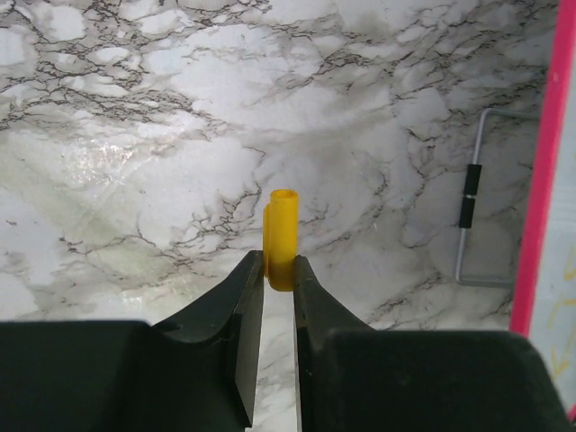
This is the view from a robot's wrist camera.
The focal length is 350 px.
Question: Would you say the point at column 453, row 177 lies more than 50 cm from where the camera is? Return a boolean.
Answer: False

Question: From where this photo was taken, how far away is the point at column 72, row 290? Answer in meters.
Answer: 0.259 m.

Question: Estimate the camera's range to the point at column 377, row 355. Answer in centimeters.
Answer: 3.4 cm.

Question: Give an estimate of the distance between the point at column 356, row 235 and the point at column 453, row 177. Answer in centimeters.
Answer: 9.7 cm.

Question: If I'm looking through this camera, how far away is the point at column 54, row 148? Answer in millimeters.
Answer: 241 mm.

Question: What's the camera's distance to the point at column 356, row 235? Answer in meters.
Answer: 0.292 m.

